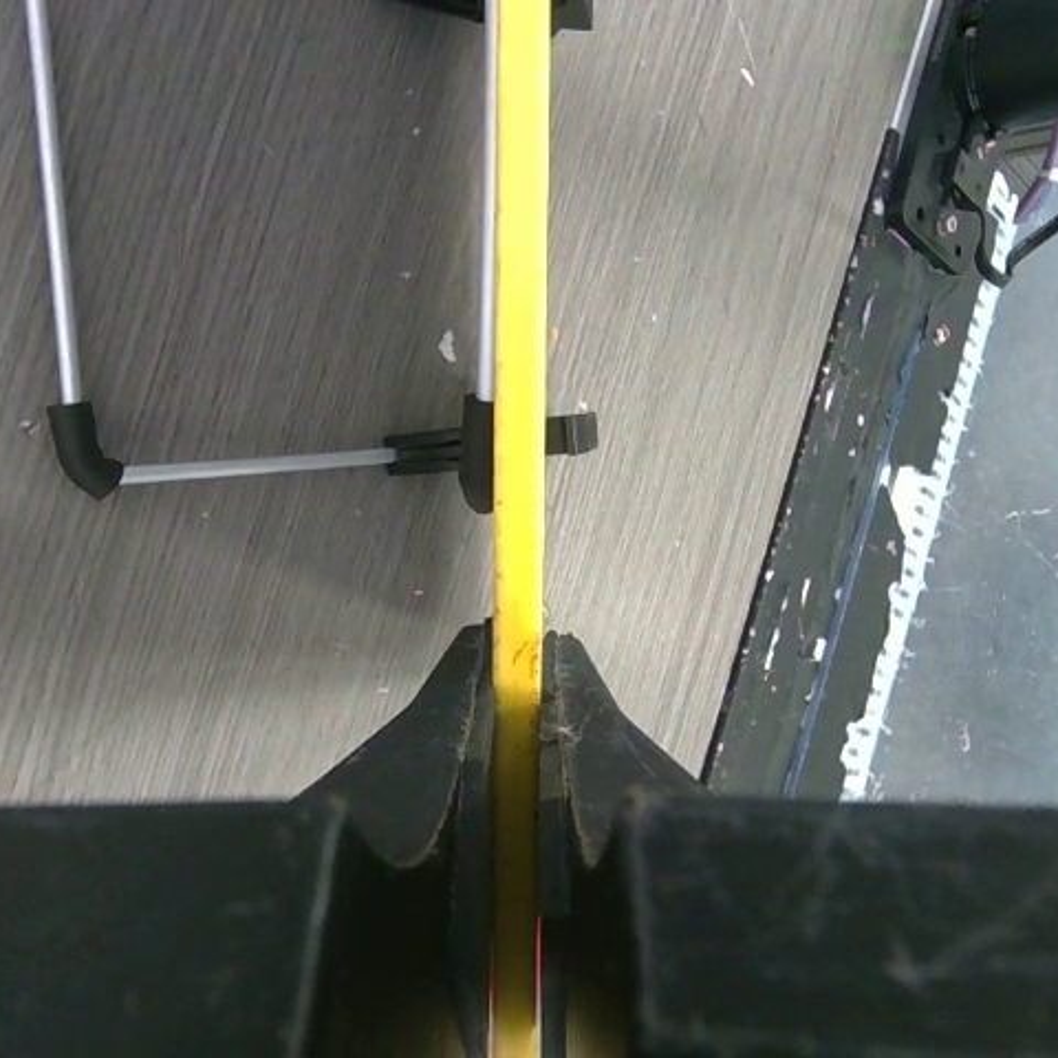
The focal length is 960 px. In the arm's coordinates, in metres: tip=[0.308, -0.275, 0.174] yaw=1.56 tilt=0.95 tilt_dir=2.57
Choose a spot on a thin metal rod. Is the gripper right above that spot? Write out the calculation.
Thin metal rod: at (58, 285)
Going straight down, the gripper lands at: (194, 549)
Gap right in the picture ≈ -0.034 m
Gap up in the picture ≈ 0.071 m
Picture right, in the arm's axes = (cos(yaw), sin(yaw)) = (cos(1.56), sin(1.56)) = (0.011, 1.000)
Picture up, in the arm's axes = (-sin(yaw), cos(yaw)) = (-1.000, 0.011)
Move = gap right × picture right + gap up × picture up = -0.034 × (0.011, 1.000) + 0.071 × (-1.000, 0.011) = (-0.071, -0.033) m
Target = tip + move = (0.308, -0.275) + (-0.071, -0.033) = (0.237, -0.308) m
Distance to move = √((-0.071)² + (-0.033)²) = 0.078 m
Lined up (within 0.02 m)? 0.078 ≥ 0.02, so no
